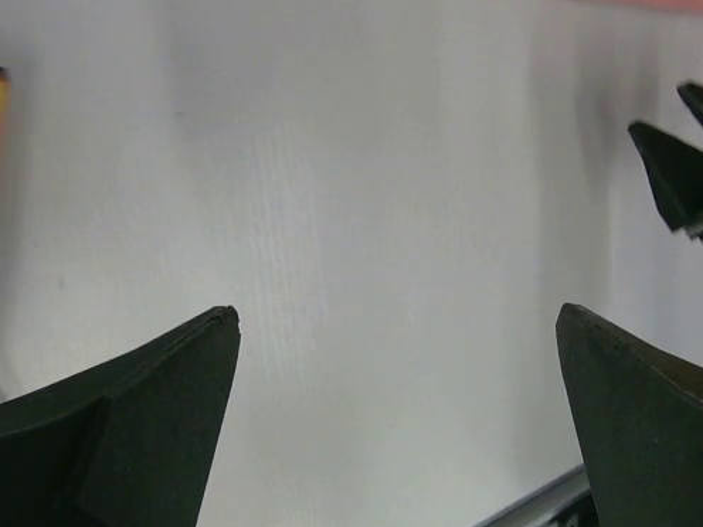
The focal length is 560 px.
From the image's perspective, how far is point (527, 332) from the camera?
46.6 cm

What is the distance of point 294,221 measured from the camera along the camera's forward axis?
1.093ft

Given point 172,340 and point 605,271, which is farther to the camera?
point 605,271

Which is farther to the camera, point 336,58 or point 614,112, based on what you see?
point 614,112

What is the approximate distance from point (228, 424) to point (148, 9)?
23.1 centimetres

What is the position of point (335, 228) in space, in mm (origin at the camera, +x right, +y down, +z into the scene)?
(-10, -22, 349)

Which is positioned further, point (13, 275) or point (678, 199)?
point (678, 199)

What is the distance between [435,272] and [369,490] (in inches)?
6.55

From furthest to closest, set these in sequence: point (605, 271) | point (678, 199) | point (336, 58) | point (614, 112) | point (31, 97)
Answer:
point (605, 271) > point (614, 112) > point (678, 199) > point (336, 58) > point (31, 97)

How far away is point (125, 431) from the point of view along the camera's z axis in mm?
92

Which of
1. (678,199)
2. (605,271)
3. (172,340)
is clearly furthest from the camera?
(605,271)

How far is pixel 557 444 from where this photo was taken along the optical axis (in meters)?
0.52

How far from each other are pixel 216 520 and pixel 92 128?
0.779ft

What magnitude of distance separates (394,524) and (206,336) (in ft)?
1.18

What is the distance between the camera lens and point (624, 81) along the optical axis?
470mm

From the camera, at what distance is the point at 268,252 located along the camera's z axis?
329mm

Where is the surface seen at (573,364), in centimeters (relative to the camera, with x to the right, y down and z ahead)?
(5.4, 2.5, 13.2)

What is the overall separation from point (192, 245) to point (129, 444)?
0.725 ft

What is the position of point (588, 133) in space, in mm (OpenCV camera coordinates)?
(204, -111, 458)

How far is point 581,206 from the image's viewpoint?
0.47 metres

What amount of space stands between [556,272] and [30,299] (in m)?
0.39

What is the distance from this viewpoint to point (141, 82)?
0.905 ft

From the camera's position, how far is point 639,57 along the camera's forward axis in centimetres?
47.4
